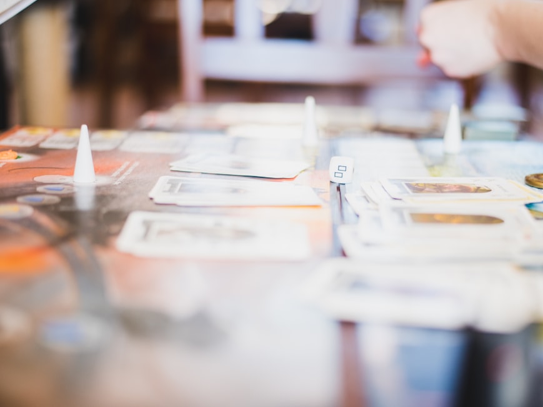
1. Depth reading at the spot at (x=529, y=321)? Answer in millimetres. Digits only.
360
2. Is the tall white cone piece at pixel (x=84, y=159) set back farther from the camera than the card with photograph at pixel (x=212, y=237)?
Yes
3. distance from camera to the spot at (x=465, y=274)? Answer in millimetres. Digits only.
392
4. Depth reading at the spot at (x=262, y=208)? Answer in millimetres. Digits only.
472
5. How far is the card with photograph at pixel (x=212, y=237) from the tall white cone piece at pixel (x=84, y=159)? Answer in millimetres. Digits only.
110
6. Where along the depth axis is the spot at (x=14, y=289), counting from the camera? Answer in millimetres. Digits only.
372
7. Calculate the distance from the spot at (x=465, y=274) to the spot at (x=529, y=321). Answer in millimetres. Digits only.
40
